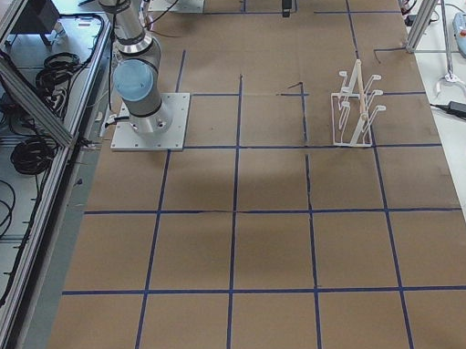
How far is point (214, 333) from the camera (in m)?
0.895
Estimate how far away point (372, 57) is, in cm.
139.5
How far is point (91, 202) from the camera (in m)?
1.082
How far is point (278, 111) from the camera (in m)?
1.259
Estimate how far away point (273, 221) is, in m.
1.048
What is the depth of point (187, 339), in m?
0.888
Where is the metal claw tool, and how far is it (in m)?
(450, 77), 1.409 m
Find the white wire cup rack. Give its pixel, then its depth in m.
(352, 117), 1.234 m
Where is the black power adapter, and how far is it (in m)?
(457, 107), 1.336 m
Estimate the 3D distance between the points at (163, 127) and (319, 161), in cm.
56.0
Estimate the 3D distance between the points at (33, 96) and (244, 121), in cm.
117.7
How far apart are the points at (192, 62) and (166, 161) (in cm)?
47.5
